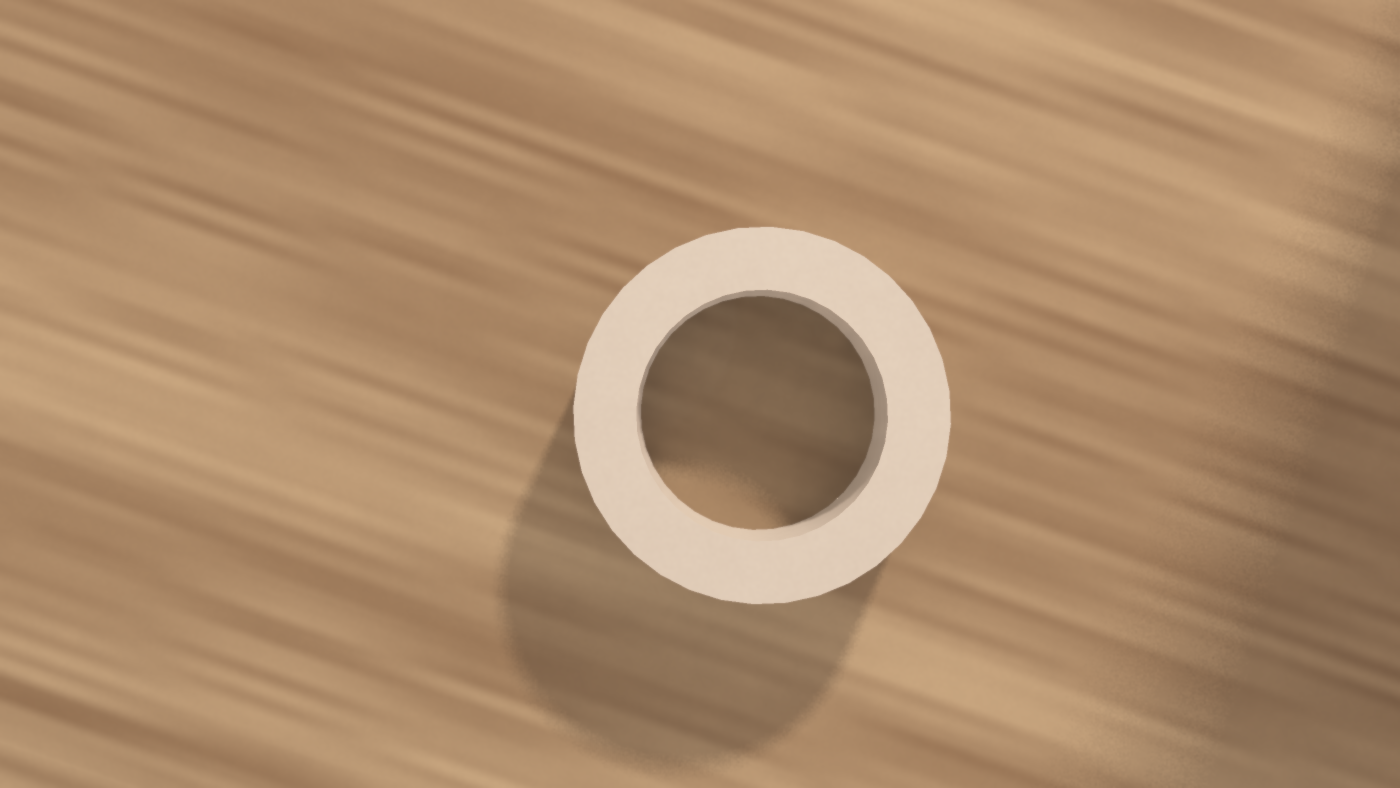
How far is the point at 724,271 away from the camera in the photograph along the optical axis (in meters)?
0.250

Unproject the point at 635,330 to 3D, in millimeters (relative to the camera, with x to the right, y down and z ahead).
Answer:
(-8, -8, 250)

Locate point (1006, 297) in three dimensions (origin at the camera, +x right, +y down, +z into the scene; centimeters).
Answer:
(4.2, -1.3, 26.9)

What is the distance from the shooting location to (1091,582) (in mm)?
269

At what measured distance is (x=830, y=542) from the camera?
250 millimetres

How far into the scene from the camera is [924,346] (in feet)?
0.819

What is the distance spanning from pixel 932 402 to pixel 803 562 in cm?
2.6

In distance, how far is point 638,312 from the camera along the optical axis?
250 millimetres

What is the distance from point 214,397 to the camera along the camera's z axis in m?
0.269

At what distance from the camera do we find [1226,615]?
0.883 feet

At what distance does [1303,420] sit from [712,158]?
88 millimetres

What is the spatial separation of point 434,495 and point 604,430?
0.032m

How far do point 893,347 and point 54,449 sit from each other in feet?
0.378

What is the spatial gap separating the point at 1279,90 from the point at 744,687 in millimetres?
109

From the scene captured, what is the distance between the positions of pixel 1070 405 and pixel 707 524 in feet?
0.175

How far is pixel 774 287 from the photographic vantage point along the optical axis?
0.819ft

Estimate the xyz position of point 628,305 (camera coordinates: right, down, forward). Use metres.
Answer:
(-0.009, -0.011, 0.250)

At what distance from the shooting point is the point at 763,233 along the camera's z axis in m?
0.250
